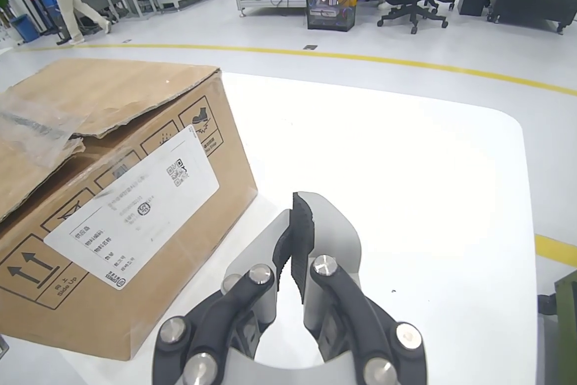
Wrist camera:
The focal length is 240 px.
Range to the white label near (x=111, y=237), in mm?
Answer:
172 millimetres
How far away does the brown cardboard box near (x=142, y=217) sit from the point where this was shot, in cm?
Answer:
18.9 centimetres
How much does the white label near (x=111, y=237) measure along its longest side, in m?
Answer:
0.128 metres
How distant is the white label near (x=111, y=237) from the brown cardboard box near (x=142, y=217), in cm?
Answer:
2.5 centimetres
